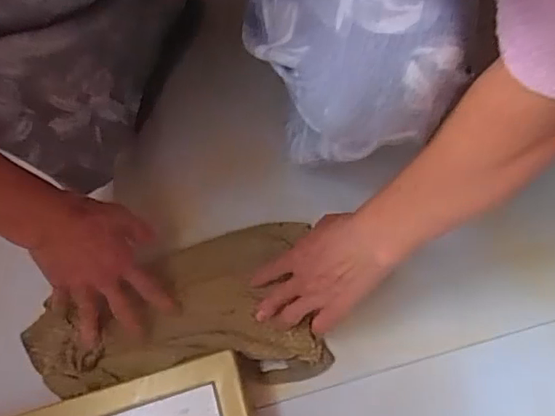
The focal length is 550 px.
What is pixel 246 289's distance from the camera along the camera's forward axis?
57.4 cm

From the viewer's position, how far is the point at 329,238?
476mm

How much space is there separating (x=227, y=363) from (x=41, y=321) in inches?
8.52

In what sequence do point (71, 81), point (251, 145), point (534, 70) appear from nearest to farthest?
point (534, 70) → point (71, 81) → point (251, 145)

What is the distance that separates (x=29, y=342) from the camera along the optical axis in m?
0.566

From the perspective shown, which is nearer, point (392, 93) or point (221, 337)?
point (392, 93)

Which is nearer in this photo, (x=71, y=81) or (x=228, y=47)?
(x=71, y=81)

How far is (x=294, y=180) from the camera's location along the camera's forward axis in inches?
26.99

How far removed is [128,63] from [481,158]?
1.300 feet

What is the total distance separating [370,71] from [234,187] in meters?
0.403

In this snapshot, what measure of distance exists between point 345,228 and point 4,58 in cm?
29.9

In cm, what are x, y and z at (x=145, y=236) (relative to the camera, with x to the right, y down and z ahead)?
(-13.3, 2.9, 55.0)

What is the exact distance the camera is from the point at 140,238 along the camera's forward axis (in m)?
0.543

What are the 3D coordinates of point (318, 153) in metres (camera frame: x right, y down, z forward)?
(0.037, -0.048, 0.482)

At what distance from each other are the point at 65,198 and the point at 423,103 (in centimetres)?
31.5

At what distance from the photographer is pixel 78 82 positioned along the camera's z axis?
522 millimetres

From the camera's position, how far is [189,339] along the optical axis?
553 millimetres

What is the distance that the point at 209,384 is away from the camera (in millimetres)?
491

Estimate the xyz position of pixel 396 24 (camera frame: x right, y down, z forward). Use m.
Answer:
(0.067, -0.104, 0.307)

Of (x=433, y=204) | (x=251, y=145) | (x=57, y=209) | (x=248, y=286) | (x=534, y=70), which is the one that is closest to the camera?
(x=534, y=70)

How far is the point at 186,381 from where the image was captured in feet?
1.626

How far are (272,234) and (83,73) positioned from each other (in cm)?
25.1

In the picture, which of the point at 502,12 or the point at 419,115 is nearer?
the point at 502,12
